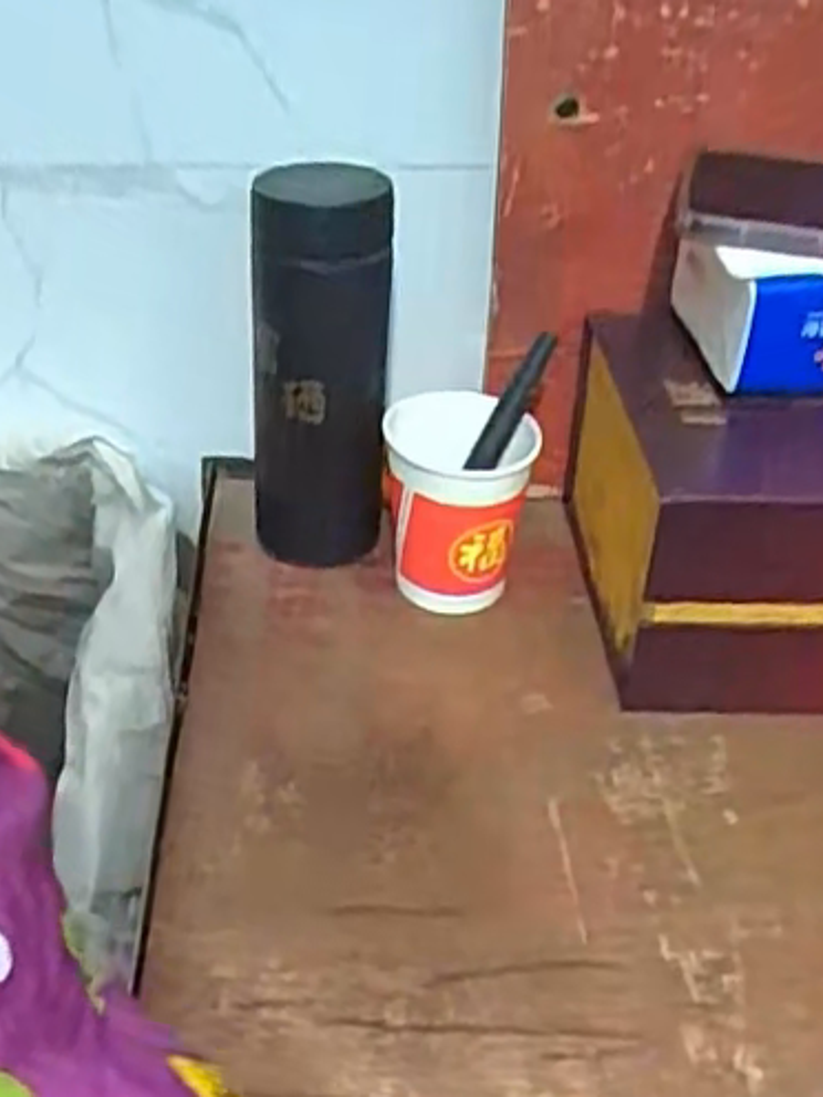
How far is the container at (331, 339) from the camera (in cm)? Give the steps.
Edge pixels: (321, 161), (321, 567)
Actual size ≈ 19.2 cm
Apparent size = 567 − 161 = 406 px
Focal length ≈ 1230 px
Depth = focal length × actual size / apparent size = 1230 × 19.2 / 406 = 58.2 cm
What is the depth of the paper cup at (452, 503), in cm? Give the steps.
Edge pixels: (462, 390), (462, 615)
Actual size ≈ 10.6 cm
Apparent size = 615 − 390 = 225 px
Depth = focal length × actual size / apparent size = 1230 × 10.6 / 225 = 57.9 cm
